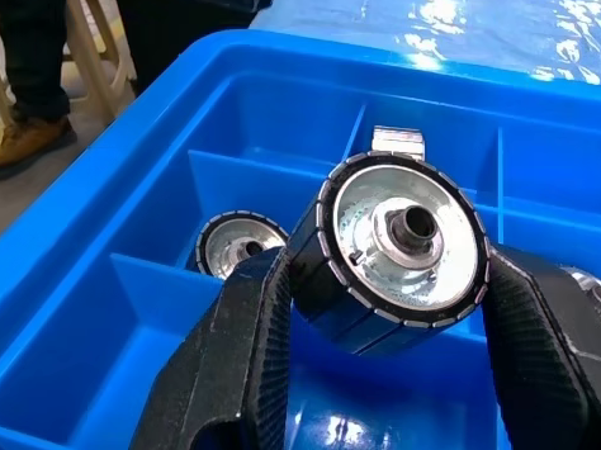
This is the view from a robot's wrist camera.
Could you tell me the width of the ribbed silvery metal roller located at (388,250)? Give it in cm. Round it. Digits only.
3
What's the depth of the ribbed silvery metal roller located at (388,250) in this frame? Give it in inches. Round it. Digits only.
3
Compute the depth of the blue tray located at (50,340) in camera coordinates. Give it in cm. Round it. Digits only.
12
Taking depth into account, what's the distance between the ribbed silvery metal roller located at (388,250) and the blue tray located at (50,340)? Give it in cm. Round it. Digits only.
9
